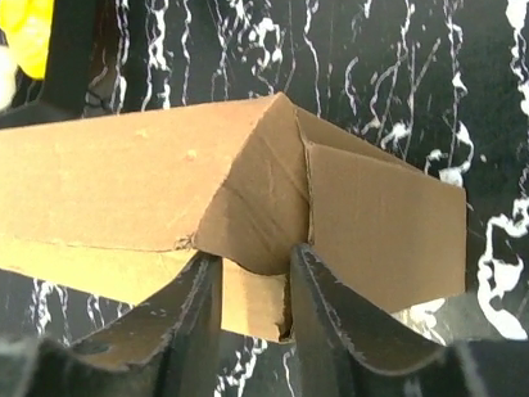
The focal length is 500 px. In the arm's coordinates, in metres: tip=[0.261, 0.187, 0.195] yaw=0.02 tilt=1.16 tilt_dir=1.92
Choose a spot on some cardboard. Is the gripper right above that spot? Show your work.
Cardboard: at (99, 206)
Where the gripper would land: (257, 254)
Gap right in the picture ≈ -0.045 m
Gap up in the picture ≈ 0.017 m
Picture right, in the arm's axes = (cos(yaw), sin(yaw)) = (cos(0.02), sin(0.02)) = (1.000, 0.020)
Picture up, in the arm's axes = (-sin(yaw), cos(yaw)) = (-0.020, 1.000)
Move = gap right * picture right + gap up * picture up = -0.045 * (1.000, 0.020) + 0.017 * (-0.020, 1.000) = (-0.045, 0.016) m
Target = tip + move = (0.261, 0.187) + (-0.045, 0.016) = (0.216, 0.203) m
Distance to move = sqrt((-0.045)^2 + 0.016^2) = 0.048 m
Lined up (within 0.02 m)? 0.048 >= 0.02, so no
